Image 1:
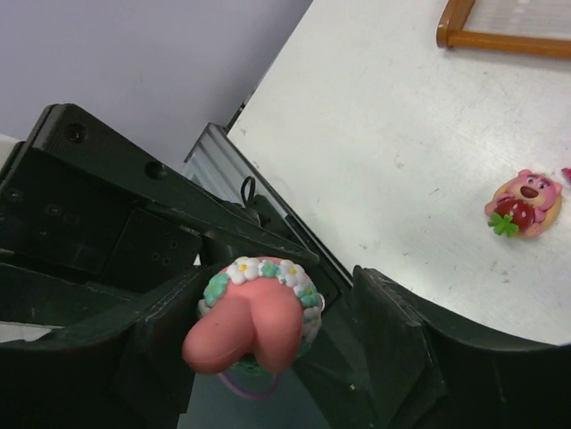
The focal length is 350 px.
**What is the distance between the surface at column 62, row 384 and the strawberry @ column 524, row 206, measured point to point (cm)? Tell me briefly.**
approx 34.1 cm

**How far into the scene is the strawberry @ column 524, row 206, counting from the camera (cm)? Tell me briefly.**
29.5 cm or so.

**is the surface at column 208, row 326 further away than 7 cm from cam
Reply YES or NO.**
YES.

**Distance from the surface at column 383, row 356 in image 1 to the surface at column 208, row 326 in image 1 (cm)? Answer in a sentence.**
I'd say 5.3 cm.

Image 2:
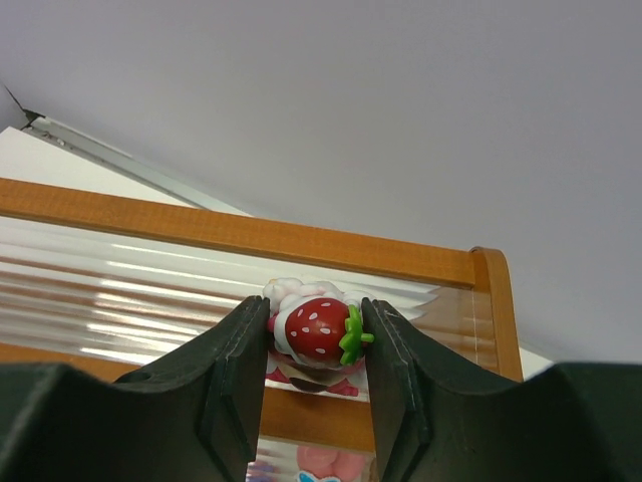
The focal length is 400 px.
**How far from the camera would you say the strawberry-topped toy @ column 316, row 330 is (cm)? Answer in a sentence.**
It's 11.8 cm away.

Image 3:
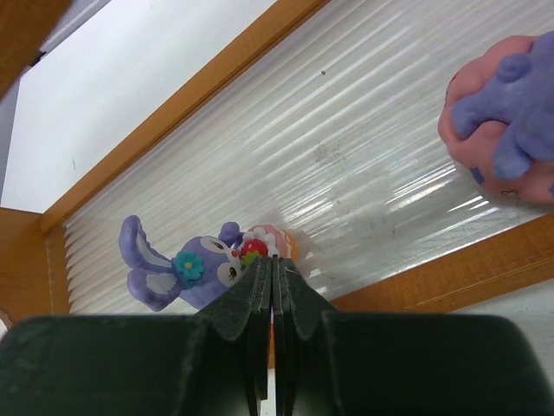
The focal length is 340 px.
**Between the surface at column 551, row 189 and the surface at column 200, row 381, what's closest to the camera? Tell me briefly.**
Closer: the surface at column 200, row 381

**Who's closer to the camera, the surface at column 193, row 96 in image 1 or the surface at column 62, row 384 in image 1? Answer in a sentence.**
Pretty sure it's the surface at column 62, row 384 in image 1.

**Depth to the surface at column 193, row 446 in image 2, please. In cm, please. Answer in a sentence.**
It's about 6.1 cm away.

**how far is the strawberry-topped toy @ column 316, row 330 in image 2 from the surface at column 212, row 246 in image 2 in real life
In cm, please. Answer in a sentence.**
That's roughly 10.7 cm.

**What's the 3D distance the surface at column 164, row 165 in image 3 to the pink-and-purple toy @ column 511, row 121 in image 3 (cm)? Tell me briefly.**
22.4 cm or so.

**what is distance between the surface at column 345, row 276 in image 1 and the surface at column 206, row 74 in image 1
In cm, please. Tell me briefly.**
approx 38.4 cm

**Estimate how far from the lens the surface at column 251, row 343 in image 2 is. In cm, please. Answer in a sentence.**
That's 10.3 cm.

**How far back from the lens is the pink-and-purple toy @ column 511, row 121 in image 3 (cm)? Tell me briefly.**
11.1 cm from the camera.

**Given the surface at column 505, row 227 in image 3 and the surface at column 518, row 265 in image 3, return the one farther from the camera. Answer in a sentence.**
It would be the surface at column 505, row 227 in image 3.

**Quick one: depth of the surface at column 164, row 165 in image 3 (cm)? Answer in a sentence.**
The depth is 26.4 cm.

